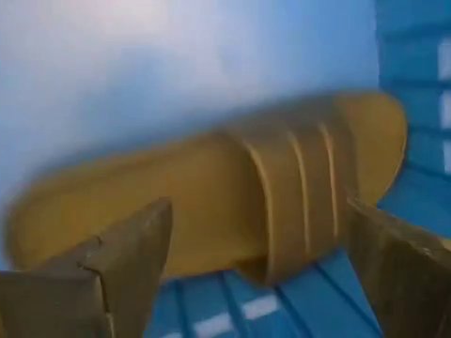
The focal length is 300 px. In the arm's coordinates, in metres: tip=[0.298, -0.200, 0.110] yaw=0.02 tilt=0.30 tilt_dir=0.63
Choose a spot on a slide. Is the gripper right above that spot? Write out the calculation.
Slide: pixel (236, 203)
Spot straight below the gripper: (214, 178)
Gap right in the image ~ 0.013 m
Gap up in the image ~ -0.015 m
Image right, in the arm's axes = (cos(yaw), sin(yaw)) = (cos(0.02), sin(0.02)) = (1.000, 0.020)
Image up, in the arm's axes = (-sin(yaw), cos(yaw)) = (-0.020, 1.000)
Move = gap right * image right + gap up * image up = 0.013 * (1.000, 0.020) + (-0.015) * (-0.020, 1.000) = (0.013, -0.015) m
New position = tip + move = (0.298, -0.200) + (0.013, -0.015) = (0.311, -0.215) m
Distance to move = sqrt(0.013**2 + (-0.015)**2) = 0.01985 m
Lined up (within 0.02 m)? 0.01985 < 0.02, so yes
